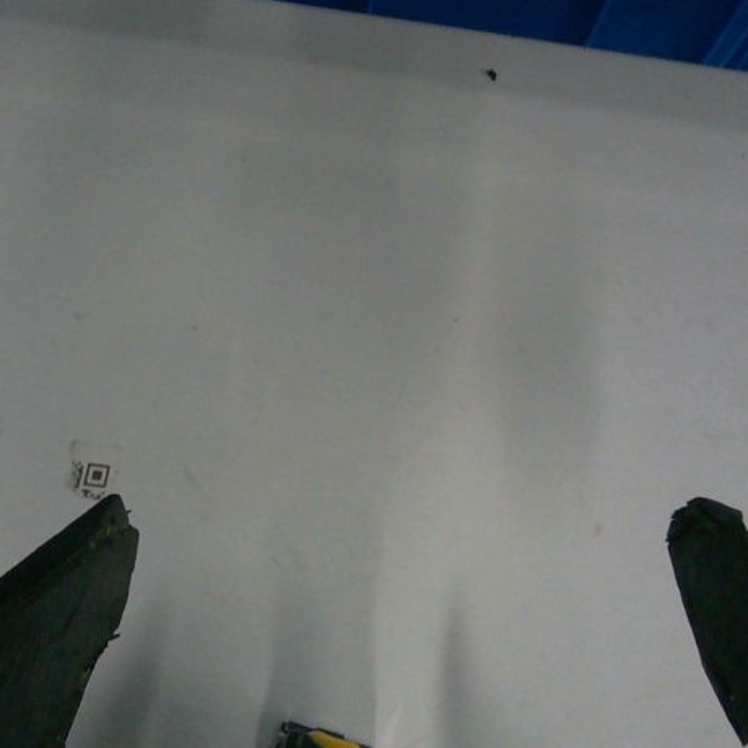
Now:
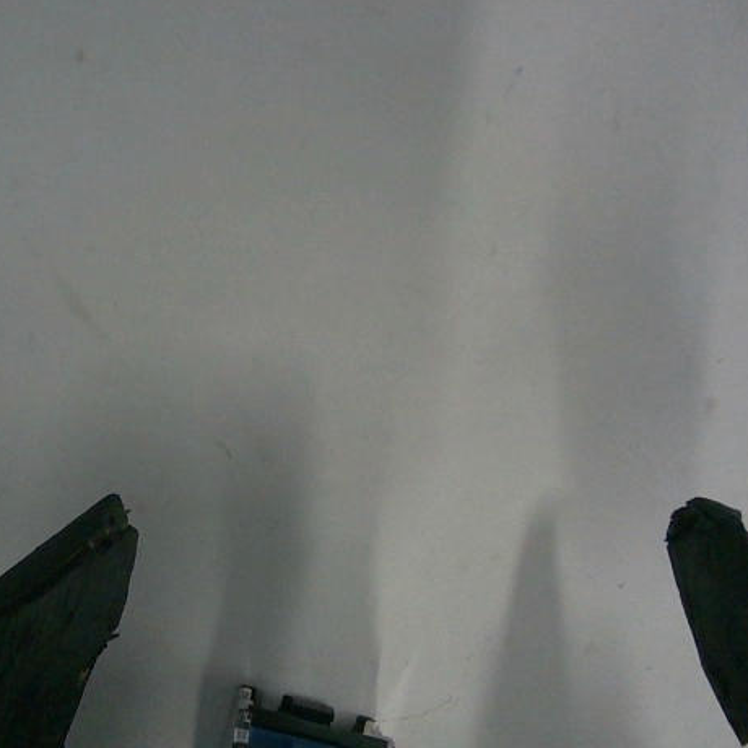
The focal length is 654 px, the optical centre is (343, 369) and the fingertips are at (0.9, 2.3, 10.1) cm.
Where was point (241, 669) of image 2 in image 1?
[286, 710]
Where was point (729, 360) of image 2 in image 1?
[610, 496]
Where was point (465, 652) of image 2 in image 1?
[435, 702]
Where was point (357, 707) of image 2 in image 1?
[362, 739]
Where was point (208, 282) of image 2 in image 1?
[268, 457]
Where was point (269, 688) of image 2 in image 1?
[305, 724]
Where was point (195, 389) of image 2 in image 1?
[258, 523]
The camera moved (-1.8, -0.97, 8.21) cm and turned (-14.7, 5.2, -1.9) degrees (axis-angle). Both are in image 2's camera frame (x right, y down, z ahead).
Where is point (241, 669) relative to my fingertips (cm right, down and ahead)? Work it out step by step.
In image 1: (286, 710)
Lens distortion: small
Corrected for the turn = (286, 710) rotated by (14.7, -5.2, 1.9) degrees = (225, 518)
Shift in y = 518 - 669 = -151 px
Pixels from centre = 518 - 369 = 149 px
Depth = (focal length * move down - pixels from centre * move ahead) / shift = (654 * (-0.97) - 149 * 8.21) / (-151) = (-634.38 - 1223.29) / (-151) = -1857.67 / (-151) = 12.3 cm
Right of the camera = (x - centre x) * depth / focal length = (241 - 343) * 12.3 / 654 = -1.9 cm
Down from the camera = (y - centre y) * depth / focal length = (669 - 369) * 12.3 / 654 = 5.6 cm
From the fingertips = (right, down, depth) - fingertips = (-1.9, 5.6, 12.3) - (0.9, 2.3, 10.1) = (-2.8, 3.3, 2.2) cm
Would closing now pinch that exact spot? no
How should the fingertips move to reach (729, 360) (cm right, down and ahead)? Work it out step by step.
In image 1: (610, 496)
Lens distortion: small
Corrected for the turn = (610, 496) rotated by (14.7, -5.2, 1.9) degrees = (537, 333)
Shift in x = 537 - 729 = -192 px
Pixels from centre = 537 - 343 = 194 px
Depth = (focal length * move right - pixels from centre * move ahead) / shift = (654 * (-1.8) - 194 * 8.21) / (-192) = (-1177.2 - 1592.74) / (-192) = -2769.94 / (-192) = 14.4 cm
Right of the camera = (x - centre x) * depth / focal length = (729 - 343) * 14.4 / 654 = 8.5 cm
Down from the camera = (y - centre y) * depth / focal length = (360 - 369) * 14.4 / 654 = -0.2 cm
From the fingertips = (right, down, depth) - fingertips = (8.5, -0.2, 14.4) - (0.9, 2.3, 10.1) = (7.6, -2.5, 4.3) cm
Would closing now pinch that exact spot? no
